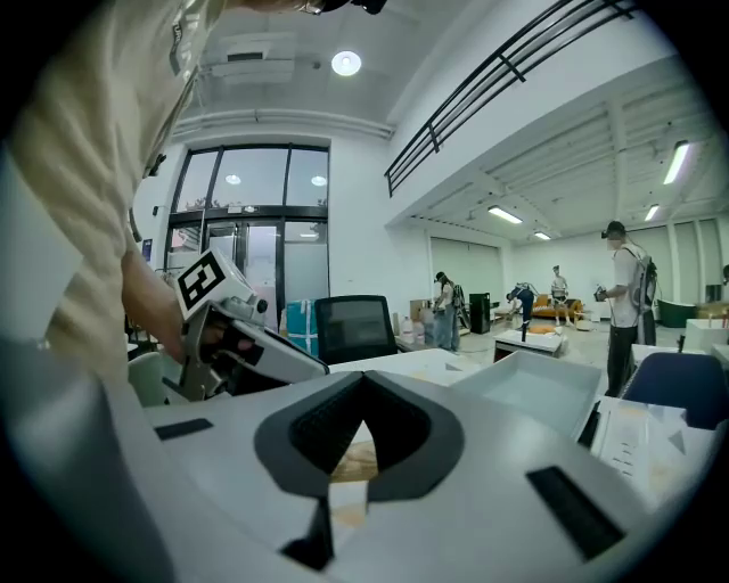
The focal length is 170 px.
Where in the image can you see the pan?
(541,387)

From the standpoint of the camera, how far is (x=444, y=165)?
5.990ft

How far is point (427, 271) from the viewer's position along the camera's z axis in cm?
388.3

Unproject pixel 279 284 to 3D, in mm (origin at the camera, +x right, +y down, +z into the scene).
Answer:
(-1635, -66, 3112)

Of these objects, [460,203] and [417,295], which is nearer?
[460,203]

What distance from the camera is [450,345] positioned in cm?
299.0

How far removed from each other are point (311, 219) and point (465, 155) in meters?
2.907

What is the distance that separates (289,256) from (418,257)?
9.113 feet

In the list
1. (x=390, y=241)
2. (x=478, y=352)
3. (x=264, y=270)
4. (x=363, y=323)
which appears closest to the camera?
(x=363, y=323)

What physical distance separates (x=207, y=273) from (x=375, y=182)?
4.083 metres

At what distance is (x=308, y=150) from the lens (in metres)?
3.331

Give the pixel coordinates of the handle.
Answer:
(355, 459)

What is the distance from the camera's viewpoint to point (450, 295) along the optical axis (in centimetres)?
308.3

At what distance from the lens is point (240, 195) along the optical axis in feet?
9.366

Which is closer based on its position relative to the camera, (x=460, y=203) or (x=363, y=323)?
(x=363, y=323)

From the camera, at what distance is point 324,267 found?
341.4cm

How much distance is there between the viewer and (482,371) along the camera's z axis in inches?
8.29

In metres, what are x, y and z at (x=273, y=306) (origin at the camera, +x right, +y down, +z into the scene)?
(-1.743, 0.373, 3.074)

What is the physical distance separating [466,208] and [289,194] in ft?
12.233
